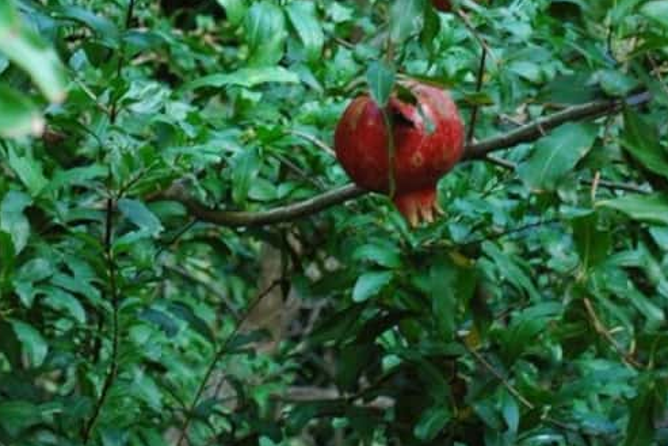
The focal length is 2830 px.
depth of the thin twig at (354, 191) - 184.5 cm
